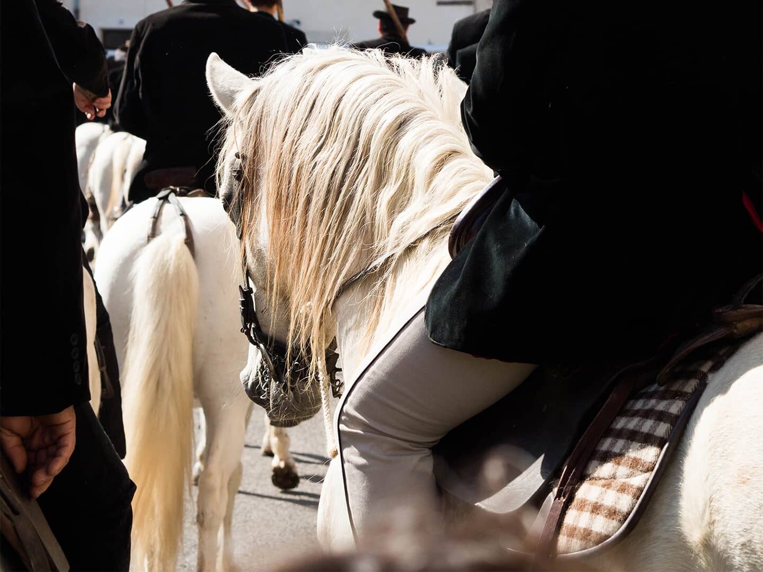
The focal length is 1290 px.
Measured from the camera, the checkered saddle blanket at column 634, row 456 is 7.0 feet away.
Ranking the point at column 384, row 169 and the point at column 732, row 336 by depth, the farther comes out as the point at column 384, row 169.
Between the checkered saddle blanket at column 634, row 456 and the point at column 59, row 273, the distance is 3.6 feet.
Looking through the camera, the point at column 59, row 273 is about 7.8 feet away.
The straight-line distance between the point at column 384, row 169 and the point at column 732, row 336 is 2.5 feet.
